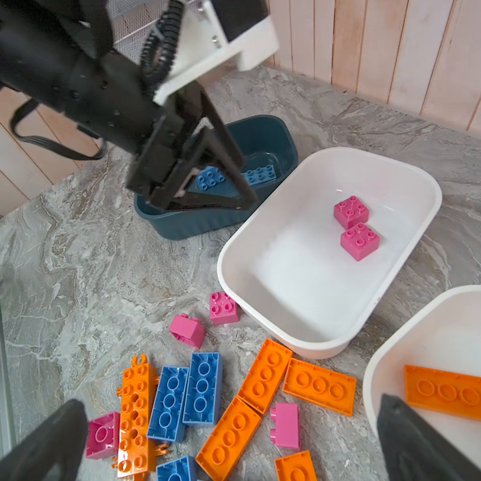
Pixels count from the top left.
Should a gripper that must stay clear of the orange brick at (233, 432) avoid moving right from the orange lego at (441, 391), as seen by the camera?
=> no
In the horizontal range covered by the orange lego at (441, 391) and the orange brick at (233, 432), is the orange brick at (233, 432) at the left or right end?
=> left
